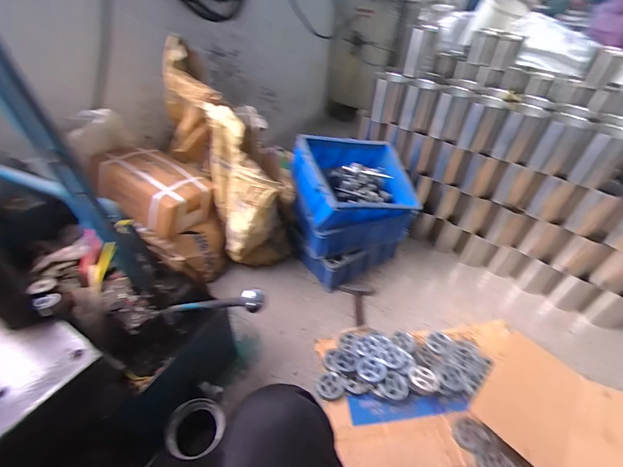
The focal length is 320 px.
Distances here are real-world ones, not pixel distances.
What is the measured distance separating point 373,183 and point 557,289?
0.848 metres

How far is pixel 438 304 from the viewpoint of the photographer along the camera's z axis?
1.266 metres

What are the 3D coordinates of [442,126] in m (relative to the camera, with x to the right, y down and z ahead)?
(0.508, -0.415, 1.237)

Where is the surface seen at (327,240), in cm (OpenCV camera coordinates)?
(5.6, 2.4, 109.2)

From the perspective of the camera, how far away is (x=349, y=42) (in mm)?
2321

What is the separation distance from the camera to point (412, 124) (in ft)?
4.312

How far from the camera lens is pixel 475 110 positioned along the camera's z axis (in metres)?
1.121

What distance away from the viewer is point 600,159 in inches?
39.48

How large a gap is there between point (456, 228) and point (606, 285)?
527 millimetres

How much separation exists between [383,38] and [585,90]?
4.897 feet

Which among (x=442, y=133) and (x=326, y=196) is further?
(x=442, y=133)

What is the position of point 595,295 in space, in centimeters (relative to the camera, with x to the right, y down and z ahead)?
(106.4, 23.1, 120.0)

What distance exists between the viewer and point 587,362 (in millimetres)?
1228

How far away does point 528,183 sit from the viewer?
114.5 cm

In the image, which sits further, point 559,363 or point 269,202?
point 559,363

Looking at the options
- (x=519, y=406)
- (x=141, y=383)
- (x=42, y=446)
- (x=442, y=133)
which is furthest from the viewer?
(x=442, y=133)

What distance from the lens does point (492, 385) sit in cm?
98.0

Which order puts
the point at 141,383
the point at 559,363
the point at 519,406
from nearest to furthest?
the point at 141,383
the point at 519,406
the point at 559,363

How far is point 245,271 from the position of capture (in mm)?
1283

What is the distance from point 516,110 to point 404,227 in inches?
21.28

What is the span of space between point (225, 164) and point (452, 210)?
3.076ft

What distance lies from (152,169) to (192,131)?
0.210 m

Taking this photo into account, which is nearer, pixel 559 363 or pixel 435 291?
pixel 559 363
